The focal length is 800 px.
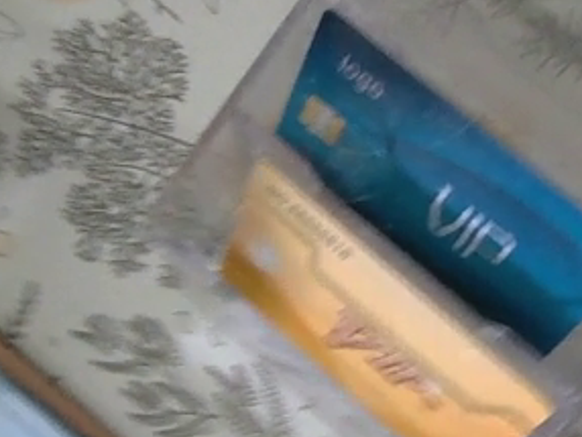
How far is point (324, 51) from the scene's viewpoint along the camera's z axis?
17.7cm

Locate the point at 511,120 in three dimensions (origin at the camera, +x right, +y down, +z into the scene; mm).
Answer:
(61, -27, 214)

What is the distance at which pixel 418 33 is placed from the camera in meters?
0.222

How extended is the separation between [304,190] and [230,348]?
0.069m

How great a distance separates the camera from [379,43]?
16.7cm

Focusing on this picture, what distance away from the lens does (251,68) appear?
0.222 meters

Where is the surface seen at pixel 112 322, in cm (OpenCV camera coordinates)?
(-5.0, 3.0, 24.0)

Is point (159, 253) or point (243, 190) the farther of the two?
point (159, 253)

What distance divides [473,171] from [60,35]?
14.5cm

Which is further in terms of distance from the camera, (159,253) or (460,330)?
(159,253)

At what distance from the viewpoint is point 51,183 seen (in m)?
0.249

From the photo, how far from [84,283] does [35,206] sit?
0.092ft

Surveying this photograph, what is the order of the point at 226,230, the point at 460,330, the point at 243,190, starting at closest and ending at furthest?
the point at 460,330 → the point at 243,190 → the point at 226,230

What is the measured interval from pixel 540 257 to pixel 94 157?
5.49 inches

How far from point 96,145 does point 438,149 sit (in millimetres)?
117

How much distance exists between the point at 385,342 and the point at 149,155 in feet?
0.317

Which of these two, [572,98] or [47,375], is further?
[47,375]

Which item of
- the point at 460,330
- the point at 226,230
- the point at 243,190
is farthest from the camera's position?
the point at 226,230

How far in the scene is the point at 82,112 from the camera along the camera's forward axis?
9.80 inches

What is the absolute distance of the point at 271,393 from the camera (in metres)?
0.226

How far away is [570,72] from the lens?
211 millimetres

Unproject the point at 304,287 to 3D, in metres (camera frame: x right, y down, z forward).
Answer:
(0.004, 0.017, 0.195)

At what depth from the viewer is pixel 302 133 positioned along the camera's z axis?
194 millimetres
